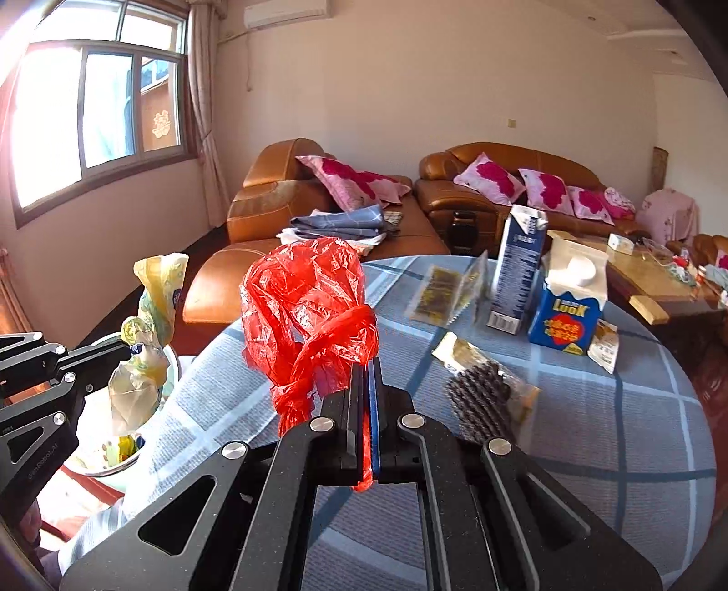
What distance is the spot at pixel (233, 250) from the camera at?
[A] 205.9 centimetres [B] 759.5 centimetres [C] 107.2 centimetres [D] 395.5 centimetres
C
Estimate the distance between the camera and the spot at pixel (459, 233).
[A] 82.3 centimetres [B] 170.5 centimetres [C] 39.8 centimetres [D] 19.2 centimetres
B
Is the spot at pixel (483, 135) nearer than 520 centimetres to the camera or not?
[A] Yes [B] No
A
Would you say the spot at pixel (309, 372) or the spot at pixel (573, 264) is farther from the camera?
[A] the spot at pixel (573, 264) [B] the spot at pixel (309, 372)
A
